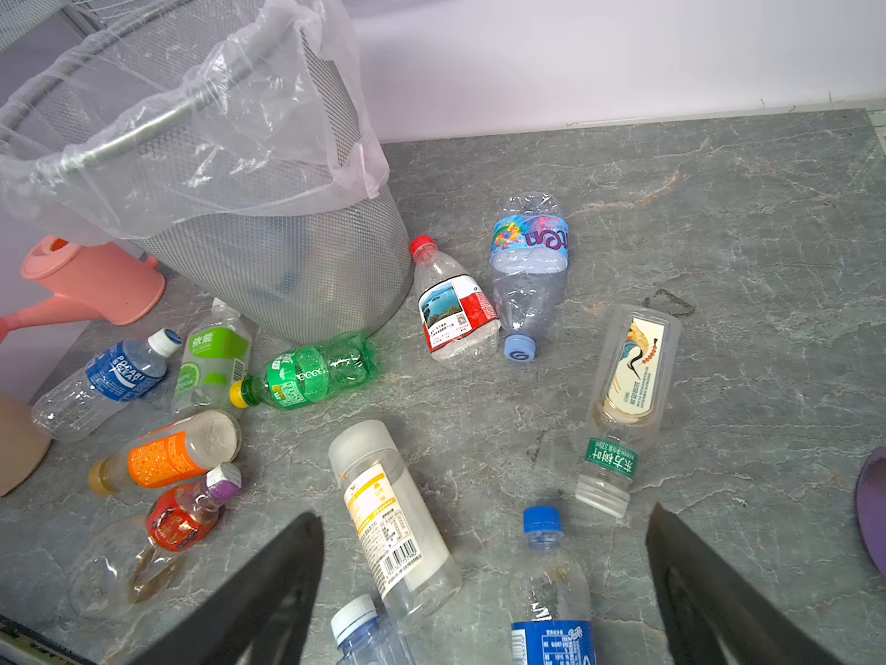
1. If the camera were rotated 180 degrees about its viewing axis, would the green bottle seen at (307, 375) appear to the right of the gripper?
yes
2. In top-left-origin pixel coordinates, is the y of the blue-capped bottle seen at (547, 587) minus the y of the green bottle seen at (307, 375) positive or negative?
positive
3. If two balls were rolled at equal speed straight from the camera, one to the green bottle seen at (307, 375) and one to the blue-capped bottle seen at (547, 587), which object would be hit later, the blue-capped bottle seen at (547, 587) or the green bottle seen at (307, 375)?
the green bottle
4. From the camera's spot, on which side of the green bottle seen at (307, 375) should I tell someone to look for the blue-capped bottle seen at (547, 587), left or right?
right
